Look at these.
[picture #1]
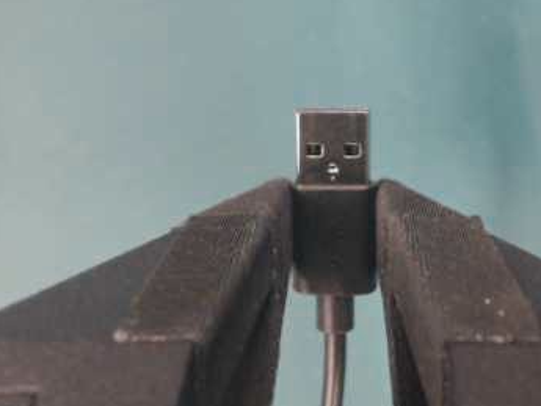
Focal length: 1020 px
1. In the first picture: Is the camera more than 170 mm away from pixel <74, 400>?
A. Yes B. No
B
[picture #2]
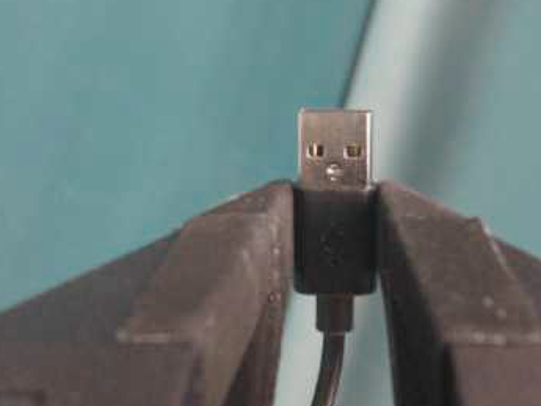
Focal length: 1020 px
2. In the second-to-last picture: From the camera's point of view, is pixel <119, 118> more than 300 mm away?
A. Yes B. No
B
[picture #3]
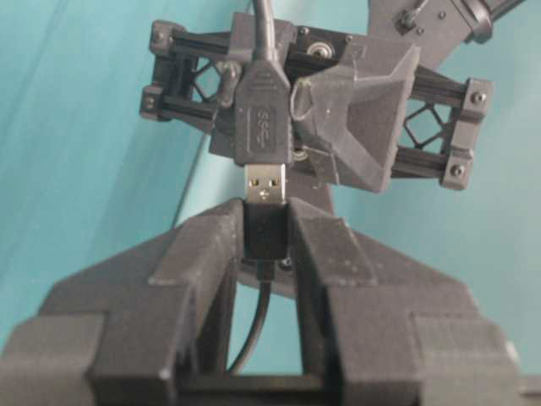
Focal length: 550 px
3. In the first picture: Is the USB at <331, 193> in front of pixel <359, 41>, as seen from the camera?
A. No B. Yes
B
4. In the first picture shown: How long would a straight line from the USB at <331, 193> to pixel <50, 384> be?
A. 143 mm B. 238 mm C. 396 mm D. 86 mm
D
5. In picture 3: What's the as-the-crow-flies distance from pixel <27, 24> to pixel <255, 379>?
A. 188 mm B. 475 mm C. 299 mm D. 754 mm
C
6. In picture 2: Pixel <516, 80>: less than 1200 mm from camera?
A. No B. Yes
B
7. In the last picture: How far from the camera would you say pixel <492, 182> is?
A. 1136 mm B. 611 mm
B
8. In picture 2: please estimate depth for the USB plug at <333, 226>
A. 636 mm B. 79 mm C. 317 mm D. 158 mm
D
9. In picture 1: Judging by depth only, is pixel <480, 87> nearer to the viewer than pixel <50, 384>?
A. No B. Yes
A
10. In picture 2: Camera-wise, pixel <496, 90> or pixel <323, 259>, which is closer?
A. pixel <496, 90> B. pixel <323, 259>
B
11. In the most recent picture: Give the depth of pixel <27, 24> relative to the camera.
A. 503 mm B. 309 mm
B
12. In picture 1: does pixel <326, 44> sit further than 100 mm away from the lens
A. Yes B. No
A
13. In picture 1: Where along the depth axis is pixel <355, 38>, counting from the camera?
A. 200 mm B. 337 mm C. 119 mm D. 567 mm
A
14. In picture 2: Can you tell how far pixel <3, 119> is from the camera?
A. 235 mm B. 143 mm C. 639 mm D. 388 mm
D
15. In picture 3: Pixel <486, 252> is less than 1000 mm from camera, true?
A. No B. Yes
B
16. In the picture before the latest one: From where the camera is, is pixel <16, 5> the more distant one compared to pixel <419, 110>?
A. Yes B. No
B
